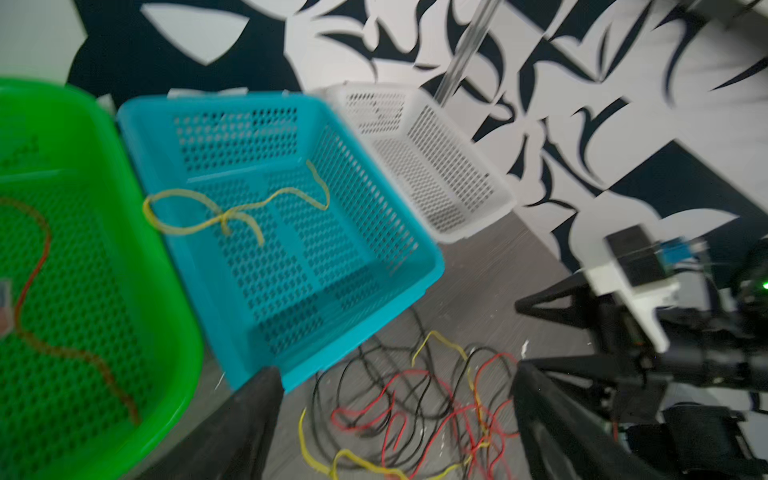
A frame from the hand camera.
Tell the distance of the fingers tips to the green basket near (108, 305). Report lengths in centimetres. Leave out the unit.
34.1
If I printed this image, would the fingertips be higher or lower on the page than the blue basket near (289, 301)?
lower
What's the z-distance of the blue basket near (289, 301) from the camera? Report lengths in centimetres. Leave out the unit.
34.9
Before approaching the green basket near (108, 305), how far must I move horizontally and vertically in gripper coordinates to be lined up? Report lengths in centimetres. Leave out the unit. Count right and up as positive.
[-28.9, -9.9]
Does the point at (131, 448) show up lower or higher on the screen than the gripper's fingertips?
lower
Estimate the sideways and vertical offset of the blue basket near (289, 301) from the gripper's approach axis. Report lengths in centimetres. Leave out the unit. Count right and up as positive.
[-13.3, -14.5]
